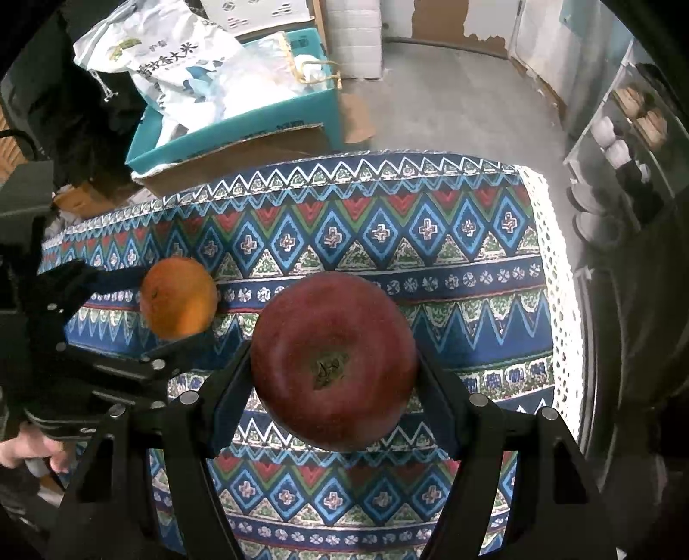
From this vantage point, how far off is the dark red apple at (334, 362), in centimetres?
8.6 centimetres
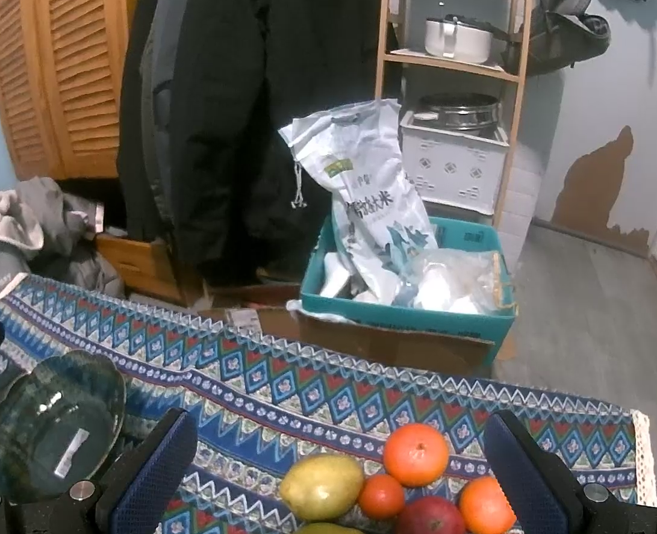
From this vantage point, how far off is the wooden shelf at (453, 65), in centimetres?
64.2 centimetres
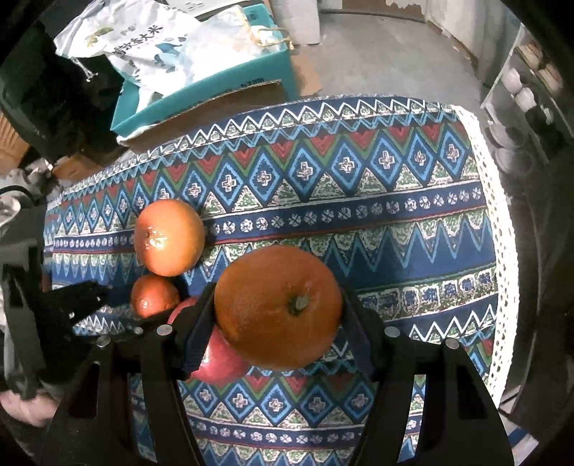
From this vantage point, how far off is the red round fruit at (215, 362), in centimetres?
12.3 centimetres
